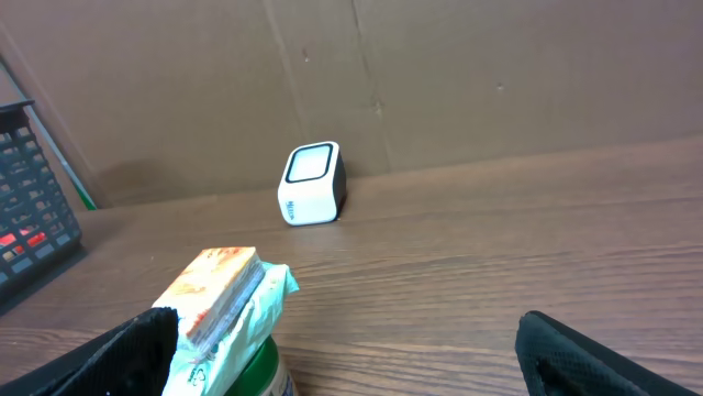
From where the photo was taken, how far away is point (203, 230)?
63.5 cm

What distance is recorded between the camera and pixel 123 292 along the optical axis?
0.51m

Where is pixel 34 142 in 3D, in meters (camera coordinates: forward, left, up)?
(0.582, 0.518, 0.089)

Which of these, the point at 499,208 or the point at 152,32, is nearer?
the point at 499,208

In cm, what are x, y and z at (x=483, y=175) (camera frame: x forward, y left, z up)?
(54.9, -20.9, 3.2)

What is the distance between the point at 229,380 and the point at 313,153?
1.341 ft

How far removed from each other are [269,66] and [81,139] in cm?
55.9

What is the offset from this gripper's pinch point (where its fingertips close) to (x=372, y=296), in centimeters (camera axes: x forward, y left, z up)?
(27.8, -2.6, -7.0)

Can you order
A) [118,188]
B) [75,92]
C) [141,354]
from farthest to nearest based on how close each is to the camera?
[118,188]
[75,92]
[141,354]

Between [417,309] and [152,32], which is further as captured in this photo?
[152,32]

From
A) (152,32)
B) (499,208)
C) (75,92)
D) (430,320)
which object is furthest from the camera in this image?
(75,92)

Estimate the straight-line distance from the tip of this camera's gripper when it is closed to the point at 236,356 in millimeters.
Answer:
150

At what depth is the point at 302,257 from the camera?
47.1 cm

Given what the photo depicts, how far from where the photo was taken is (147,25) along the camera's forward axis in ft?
2.15

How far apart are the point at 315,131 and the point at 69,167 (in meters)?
0.71

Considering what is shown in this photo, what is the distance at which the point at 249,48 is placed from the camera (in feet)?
2.03

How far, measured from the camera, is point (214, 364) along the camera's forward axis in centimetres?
20.3

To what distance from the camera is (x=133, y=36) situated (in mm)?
675

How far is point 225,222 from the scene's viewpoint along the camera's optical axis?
0.64m

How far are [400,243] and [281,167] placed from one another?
1.162 feet

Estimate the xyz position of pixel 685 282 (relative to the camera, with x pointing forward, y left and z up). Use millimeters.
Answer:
(292, -279, -71)

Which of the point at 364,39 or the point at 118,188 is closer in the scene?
the point at 364,39

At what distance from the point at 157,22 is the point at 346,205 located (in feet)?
1.59

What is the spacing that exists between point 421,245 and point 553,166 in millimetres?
251

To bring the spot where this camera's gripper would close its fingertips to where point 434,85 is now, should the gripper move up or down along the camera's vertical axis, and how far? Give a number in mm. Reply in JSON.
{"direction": "up", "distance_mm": 208}

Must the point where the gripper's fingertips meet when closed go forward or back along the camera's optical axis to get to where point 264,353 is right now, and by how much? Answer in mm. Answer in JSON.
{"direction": "forward", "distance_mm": 139}

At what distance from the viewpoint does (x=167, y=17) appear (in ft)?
2.08
